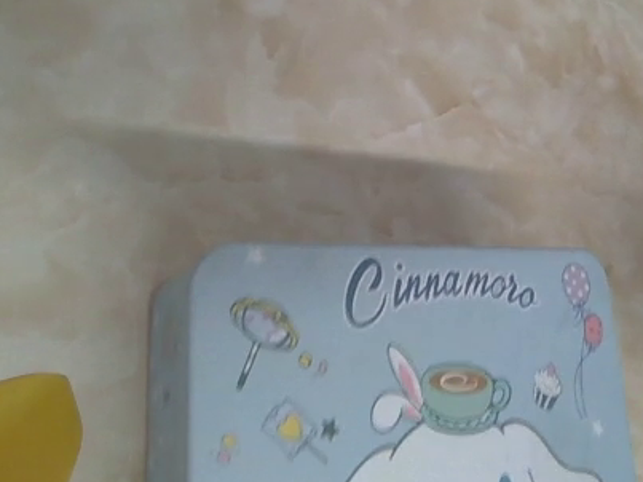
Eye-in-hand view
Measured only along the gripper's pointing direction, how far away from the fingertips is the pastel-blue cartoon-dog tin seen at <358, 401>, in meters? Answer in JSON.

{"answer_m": 0.076}

